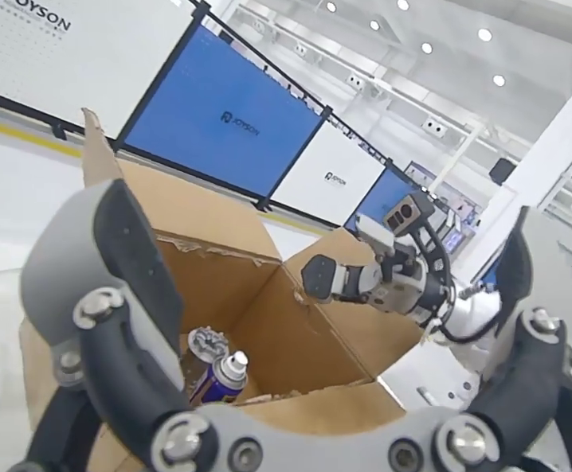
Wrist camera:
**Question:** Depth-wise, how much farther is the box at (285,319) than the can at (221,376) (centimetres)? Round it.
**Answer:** About 17 cm

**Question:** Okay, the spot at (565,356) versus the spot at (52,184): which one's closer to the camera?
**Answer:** The spot at (565,356)

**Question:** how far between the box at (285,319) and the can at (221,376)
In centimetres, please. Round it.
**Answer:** About 18 cm

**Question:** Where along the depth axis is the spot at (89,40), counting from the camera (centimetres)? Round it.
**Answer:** About 207 cm

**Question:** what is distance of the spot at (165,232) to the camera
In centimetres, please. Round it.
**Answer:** About 47 cm

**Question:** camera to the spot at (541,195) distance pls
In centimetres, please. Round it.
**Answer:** About 541 cm

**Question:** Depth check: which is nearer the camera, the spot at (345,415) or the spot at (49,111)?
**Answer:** The spot at (345,415)

